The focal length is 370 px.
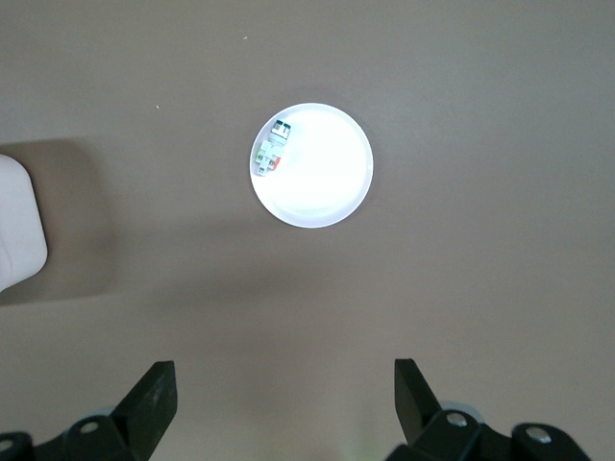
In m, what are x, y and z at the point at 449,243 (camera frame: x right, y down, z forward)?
(0.222, 0.018, 0.590)

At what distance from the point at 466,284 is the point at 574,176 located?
232 mm

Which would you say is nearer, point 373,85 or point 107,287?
point 373,85

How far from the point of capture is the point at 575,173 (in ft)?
1.854

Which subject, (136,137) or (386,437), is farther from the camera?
(386,437)

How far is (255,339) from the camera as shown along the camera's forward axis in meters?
0.627

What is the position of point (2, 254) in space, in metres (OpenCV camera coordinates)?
(-0.413, 0.031, 0.495)

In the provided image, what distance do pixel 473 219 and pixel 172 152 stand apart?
48.1 centimetres

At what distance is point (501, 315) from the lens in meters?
0.609

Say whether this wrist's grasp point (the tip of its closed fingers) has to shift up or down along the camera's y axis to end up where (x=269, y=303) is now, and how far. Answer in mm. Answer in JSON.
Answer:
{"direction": "down", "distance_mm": 58}

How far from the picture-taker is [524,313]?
0.608 metres

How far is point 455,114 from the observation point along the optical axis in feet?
1.819

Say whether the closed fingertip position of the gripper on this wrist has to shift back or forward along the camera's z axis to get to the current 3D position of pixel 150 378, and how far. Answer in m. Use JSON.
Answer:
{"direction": "back", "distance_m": 0.031}

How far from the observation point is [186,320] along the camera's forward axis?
0.624 metres

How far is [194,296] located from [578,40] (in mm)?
698

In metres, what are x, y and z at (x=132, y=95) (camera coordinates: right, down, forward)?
(-0.270, -0.207, 0.560)

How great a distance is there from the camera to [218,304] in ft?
2.026

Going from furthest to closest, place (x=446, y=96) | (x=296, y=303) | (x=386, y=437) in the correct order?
(x=386, y=437) → (x=296, y=303) → (x=446, y=96)

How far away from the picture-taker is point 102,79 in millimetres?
557

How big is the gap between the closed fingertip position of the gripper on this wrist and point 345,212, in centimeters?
42.6

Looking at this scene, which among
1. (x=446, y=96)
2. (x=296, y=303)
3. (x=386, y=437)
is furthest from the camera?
(x=386, y=437)

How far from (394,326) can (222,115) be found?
43.4cm

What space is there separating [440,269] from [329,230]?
19.1 centimetres

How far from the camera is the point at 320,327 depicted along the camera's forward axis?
62.1cm

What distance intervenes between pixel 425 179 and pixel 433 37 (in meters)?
0.204

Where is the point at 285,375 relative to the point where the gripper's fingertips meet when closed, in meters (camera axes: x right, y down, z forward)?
(-0.030, 0.186, 0.474)

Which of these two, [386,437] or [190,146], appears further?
[386,437]
